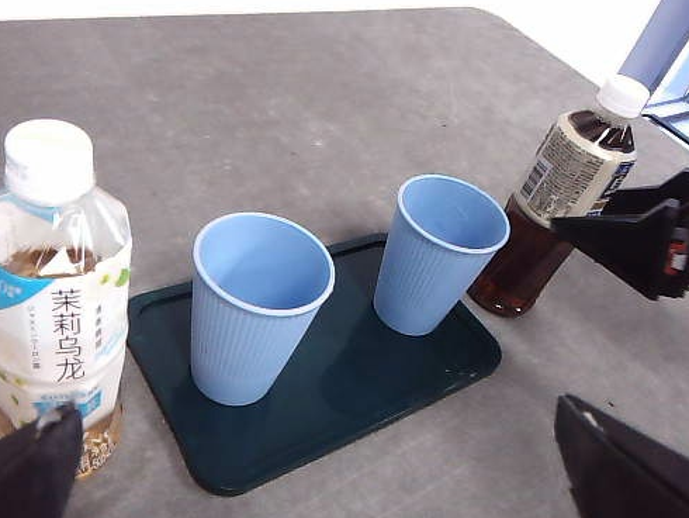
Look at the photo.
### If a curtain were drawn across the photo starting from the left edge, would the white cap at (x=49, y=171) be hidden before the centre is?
yes

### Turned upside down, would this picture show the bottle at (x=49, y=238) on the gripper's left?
no

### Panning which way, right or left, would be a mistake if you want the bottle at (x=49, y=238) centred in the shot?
right

